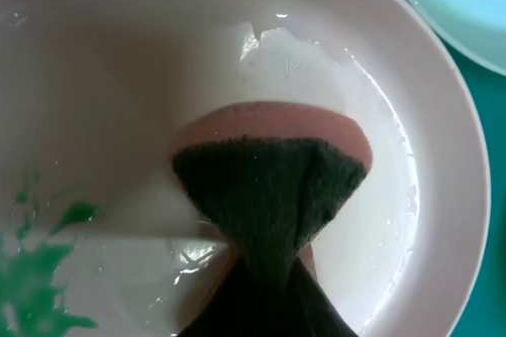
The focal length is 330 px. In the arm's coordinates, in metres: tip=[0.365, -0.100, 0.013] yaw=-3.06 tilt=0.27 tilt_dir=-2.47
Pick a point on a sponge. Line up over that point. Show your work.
Sponge: at (268, 196)
Going straight down, the gripper lands at: (257, 246)
Gap right in the image ≈ -0.002 m
Gap up in the image ≈ 0.028 m
Image right, in the arm's axes = (cos(yaw), sin(yaw)) = (cos(-3.06), sin(-3.06)) = (-0.997, -0.082)
Image up, in the arm's axes = (-sin(yaw), cos(yaw)) = (0.082, -0.997)
Move = gap right × image right + gap up × image up = -0.002 × (-0.997, -0.082) + 0.028 × (0.082, -0.997) = (0.004, -0.028) m
Goal = tip + move = (0.365, -0.100) + (0.004, -0.028) = (0.369, -0.128) m
Distance to move = √(0.004² + (-0.028)²) = 0.028 m
Lined up before moving (within 0.02 m)? 0.028 ≥ 0.02, so no
